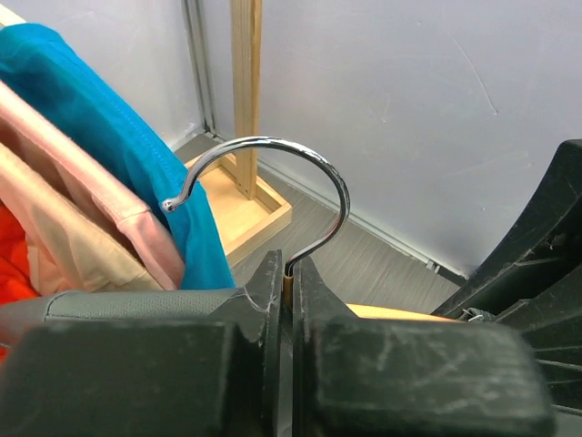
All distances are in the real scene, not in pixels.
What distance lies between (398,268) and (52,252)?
0.587 metres

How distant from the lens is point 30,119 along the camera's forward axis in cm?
22.7

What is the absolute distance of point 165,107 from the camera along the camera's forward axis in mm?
808

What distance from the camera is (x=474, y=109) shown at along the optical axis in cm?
52.6

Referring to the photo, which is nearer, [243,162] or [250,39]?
[250,39]

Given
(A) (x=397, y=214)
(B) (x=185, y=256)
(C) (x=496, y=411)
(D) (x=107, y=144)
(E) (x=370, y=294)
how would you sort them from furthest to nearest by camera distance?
(A) (x=397, y=214), (E) (x=370, y=294), (B) (x=185, y=256), (D) (x=107, y=144), (C) (x=496, y=411)

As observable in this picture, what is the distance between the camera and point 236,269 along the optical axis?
0.678 metres

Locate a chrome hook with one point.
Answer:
[315, 157]

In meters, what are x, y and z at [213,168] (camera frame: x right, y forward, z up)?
(-0.179, 0.818, 0.118)

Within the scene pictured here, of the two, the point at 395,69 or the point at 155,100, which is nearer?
the point at 395,69

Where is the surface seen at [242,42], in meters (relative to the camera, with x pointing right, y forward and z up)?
(-0.066, 0.481, 0.241)

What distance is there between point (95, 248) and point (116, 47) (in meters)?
0.538

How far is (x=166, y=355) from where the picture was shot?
0.106 feet

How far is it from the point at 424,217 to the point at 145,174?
59.7 cm

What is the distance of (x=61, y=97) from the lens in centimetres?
24.4

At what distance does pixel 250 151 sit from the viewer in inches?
25.54

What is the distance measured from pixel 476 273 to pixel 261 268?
0.342 ft

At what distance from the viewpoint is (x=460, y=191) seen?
2.062 feet
